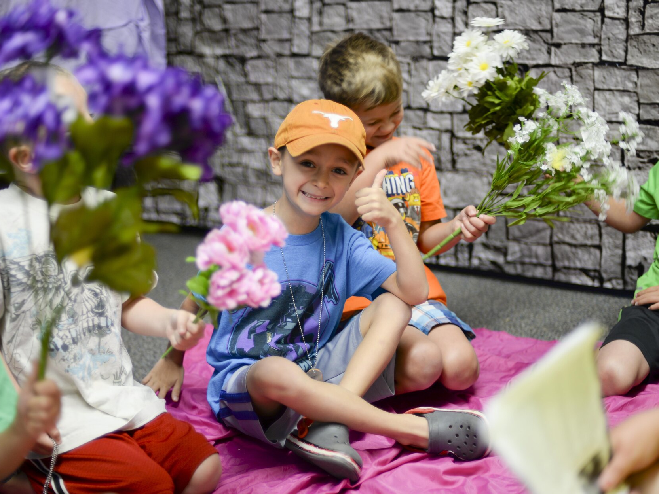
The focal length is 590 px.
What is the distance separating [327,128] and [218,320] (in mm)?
496

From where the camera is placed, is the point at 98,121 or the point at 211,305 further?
the point at 211,305

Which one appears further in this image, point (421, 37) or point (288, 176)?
point (421, 37)

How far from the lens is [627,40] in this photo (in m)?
2.22

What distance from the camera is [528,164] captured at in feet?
4.61

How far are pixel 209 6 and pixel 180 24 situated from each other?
0.62 ft

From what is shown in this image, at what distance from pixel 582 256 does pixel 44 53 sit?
7.30ft

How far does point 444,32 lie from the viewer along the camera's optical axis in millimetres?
2464

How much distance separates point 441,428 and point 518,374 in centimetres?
53

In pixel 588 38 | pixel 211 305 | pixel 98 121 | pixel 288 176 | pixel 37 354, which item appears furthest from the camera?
pixel 588 38

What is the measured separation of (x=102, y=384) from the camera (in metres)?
1.09

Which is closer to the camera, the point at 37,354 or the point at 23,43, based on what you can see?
the point at 23,43

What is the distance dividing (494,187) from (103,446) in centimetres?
103

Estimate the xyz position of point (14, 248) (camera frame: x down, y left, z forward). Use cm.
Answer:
(0, 55, 103)

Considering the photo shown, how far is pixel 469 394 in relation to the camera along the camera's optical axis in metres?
1.55

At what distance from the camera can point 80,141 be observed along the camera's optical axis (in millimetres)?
570

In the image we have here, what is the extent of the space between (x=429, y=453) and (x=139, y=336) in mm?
1060

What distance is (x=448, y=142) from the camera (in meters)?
2.53

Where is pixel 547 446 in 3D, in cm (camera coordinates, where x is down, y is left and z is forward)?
(17, -18, 51)

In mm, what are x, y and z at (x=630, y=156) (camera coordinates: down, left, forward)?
(-343, -1143, 2283)

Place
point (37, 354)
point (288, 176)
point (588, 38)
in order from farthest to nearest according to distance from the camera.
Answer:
point (588, 38), point (288, 176), point (37, 354)

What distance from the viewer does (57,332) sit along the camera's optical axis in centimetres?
107

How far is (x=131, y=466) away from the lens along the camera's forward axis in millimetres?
1020
